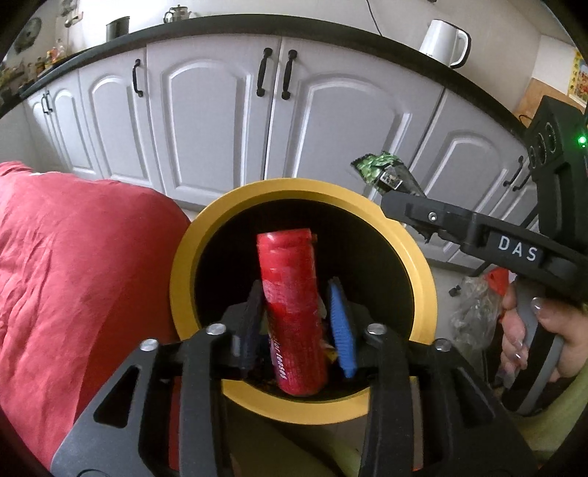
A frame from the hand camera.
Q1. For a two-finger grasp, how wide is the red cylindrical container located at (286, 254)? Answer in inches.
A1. approximately 0.9 in

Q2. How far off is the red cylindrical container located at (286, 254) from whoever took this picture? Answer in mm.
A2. approximately 99 mm

